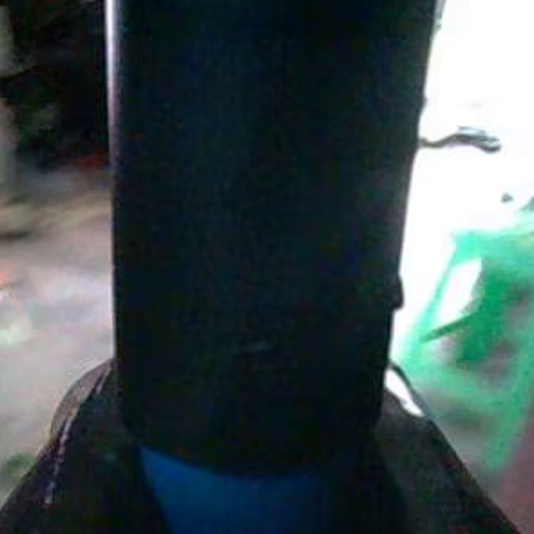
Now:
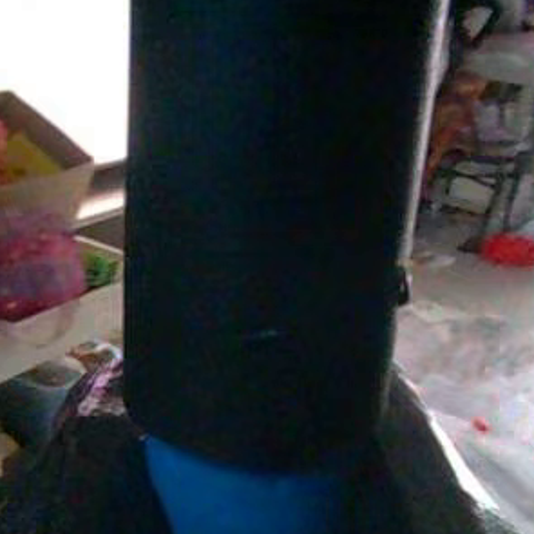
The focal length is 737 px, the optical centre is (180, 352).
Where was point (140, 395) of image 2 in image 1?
on the gripper
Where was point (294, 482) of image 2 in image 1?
on the gripper
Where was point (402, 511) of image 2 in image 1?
on the gripper
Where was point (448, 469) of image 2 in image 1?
on the gripper
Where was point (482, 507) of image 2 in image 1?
on the gripper
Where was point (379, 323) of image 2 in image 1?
on the gripper
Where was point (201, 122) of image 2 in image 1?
on the gripper
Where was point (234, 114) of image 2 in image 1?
on the gripper
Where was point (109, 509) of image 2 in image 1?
on the gripper
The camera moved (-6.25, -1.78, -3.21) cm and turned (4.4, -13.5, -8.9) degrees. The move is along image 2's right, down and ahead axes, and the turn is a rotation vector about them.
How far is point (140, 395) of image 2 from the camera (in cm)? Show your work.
In image 1: it moves with the camera, so can't triangulate
Depth: about 6.5 cm
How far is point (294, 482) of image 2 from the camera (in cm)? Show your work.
In image 1: it moves with the camera, so can't triangulate
Depth: about 6.2 cm
